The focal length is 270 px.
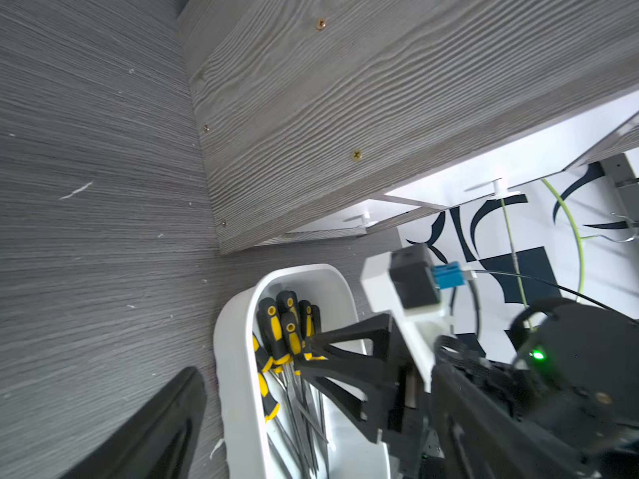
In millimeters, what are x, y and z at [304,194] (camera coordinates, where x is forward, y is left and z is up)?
(208, 11, 33)

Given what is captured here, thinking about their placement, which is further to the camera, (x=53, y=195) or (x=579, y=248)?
(x=579, y=248)

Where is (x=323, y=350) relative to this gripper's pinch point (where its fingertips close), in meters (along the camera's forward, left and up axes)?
(0.149, -0.006, -0.046)

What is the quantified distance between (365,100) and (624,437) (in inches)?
9.04

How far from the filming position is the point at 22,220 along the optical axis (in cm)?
16.0

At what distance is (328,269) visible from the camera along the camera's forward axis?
0.979 feet

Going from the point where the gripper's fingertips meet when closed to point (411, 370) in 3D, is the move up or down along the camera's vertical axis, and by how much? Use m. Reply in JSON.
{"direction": "down", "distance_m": 0.042}

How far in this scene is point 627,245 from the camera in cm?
55.7

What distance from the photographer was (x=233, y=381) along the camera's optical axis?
0.206m

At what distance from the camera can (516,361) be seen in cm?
17.4

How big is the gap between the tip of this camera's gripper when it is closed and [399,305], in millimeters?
102

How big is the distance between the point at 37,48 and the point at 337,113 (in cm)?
22.6

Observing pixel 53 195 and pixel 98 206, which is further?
pixel 98 206

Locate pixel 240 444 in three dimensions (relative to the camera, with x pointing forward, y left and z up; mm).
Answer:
(201, 58, -141)

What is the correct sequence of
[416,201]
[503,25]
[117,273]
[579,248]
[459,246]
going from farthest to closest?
[459,246]
[579,248]
[416,201]
[117,273]
[503,25]

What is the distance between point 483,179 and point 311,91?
0.575ft

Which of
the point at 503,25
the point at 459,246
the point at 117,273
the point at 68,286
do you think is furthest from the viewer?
the point at 459,246

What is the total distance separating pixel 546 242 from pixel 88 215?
2.676ft

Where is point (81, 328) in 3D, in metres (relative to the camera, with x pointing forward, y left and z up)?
(0.171, 0.154, -0.054)

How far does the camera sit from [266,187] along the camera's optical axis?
0.230m

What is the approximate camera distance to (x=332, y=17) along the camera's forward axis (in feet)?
0.619

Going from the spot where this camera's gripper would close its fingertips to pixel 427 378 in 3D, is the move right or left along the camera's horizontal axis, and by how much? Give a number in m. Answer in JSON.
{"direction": "right", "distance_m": 0.077}

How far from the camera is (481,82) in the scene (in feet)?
0.465

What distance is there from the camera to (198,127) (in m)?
0.285

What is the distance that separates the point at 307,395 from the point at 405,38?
0.323 meters

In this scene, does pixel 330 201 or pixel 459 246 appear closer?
pixel 330 201

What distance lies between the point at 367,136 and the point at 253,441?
0.209m
